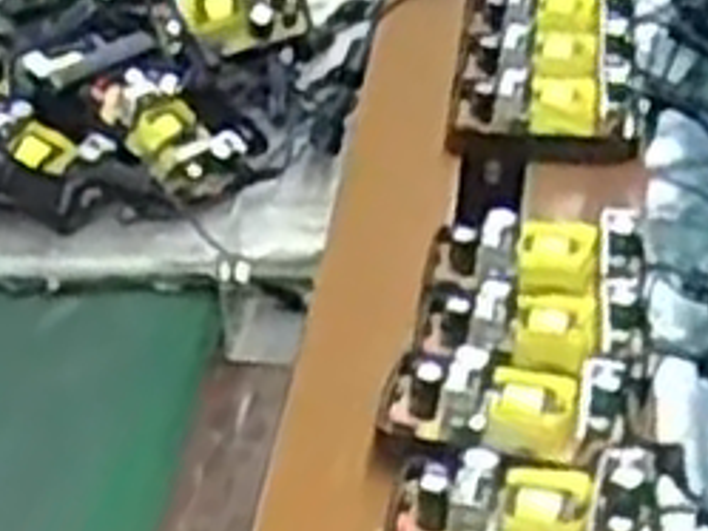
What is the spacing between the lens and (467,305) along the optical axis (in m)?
0.618

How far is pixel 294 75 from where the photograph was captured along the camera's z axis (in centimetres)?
91.0

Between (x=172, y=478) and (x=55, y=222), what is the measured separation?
0.183 m

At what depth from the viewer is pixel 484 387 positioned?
566mm

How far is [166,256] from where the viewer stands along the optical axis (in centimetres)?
77.2

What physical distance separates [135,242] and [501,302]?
8.99 inches

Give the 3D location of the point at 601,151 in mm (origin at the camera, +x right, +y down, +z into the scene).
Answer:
(108, -49, 758)

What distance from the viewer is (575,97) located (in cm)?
76.6

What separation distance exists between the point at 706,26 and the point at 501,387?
441mm

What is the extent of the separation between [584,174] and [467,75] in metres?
0.082

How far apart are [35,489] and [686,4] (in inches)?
19.01

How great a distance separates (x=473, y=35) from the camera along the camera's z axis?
84.8 cm

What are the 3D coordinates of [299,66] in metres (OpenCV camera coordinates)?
(-0.029, -0.106, 0.921)

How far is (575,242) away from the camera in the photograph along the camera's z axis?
25.61 inches

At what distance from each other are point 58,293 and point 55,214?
37mm

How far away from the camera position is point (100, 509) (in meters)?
0.627

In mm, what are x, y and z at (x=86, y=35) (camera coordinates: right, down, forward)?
(-143, -123, 912)

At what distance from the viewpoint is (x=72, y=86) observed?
32.67 inches
